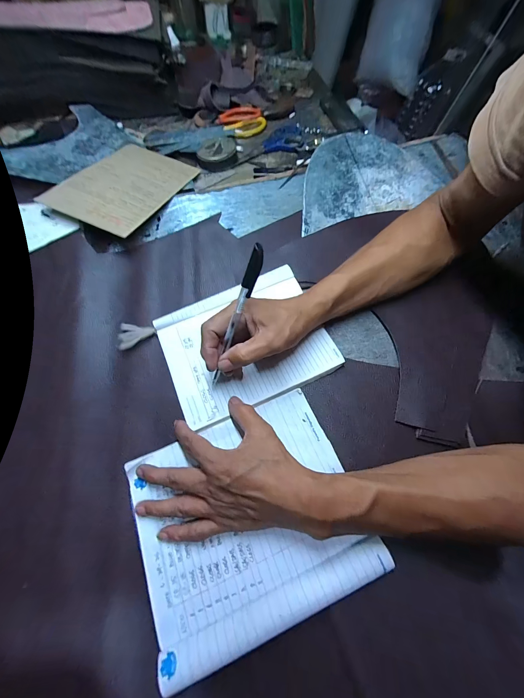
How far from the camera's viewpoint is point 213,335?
10.63 inches

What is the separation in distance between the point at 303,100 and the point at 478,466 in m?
0.805

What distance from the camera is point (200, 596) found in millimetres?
240

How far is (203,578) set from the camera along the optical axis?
24.5 cm

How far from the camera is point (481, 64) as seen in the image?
1.154 meters

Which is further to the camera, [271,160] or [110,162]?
[271,160]

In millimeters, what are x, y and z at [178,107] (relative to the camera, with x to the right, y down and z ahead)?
(-191, -549, 615)

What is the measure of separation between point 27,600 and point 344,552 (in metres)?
0.287

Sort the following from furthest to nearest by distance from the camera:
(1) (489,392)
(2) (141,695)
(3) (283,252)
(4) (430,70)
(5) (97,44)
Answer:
(4) (430,70)
(5) (97,44)
(3) (283,252)
(1) (489,392)
(2) (141,695)

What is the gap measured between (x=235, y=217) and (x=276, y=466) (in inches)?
15.19

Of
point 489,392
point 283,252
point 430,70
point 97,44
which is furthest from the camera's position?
point 430,70

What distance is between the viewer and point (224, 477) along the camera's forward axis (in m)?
0.239

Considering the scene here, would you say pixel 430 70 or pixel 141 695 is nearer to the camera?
pixel 141 695

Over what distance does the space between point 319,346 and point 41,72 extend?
80.0 centimetres

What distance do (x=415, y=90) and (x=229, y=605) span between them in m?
1.987

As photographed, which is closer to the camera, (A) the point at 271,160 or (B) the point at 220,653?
(B) the point at 220,653

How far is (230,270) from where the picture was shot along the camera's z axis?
40.1cm

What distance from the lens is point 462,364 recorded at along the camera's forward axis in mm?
329

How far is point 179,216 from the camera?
0.447 meters

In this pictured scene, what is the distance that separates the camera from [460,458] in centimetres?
24.9

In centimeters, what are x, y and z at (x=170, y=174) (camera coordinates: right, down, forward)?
(-16.5, -31.5, 48.7)

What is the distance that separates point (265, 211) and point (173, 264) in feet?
0.572

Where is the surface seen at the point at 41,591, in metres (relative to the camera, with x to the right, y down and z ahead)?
(-0.198, 0.218, 0.242)
